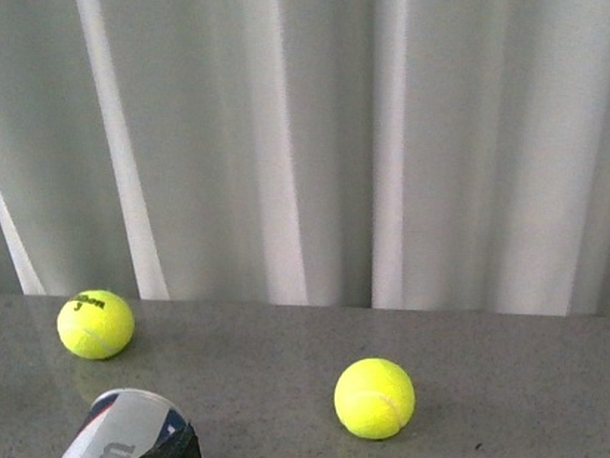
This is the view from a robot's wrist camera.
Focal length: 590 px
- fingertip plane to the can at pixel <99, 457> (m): 0.20
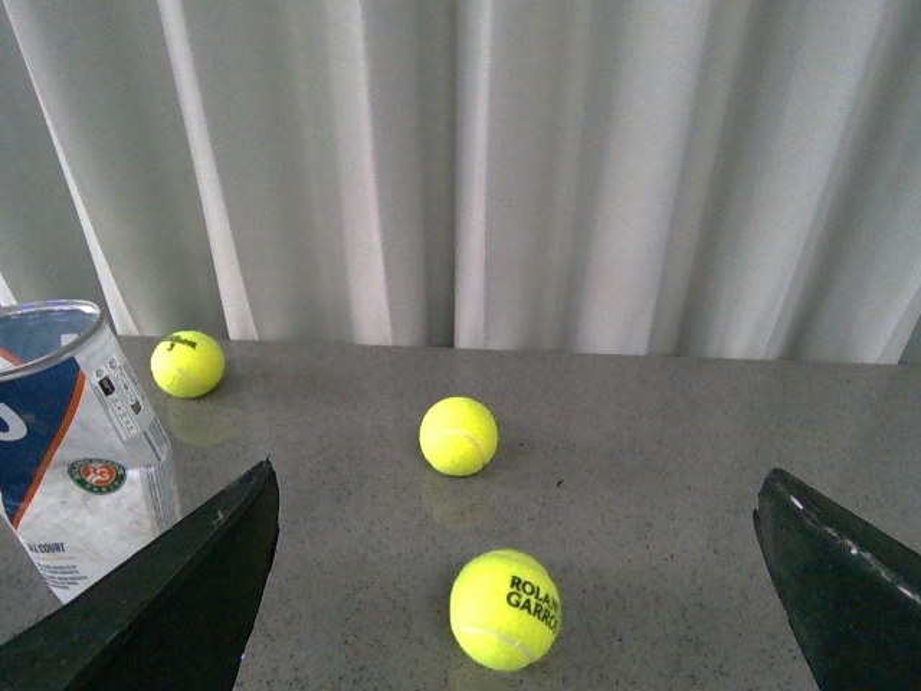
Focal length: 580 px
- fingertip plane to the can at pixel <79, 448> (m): 0.12
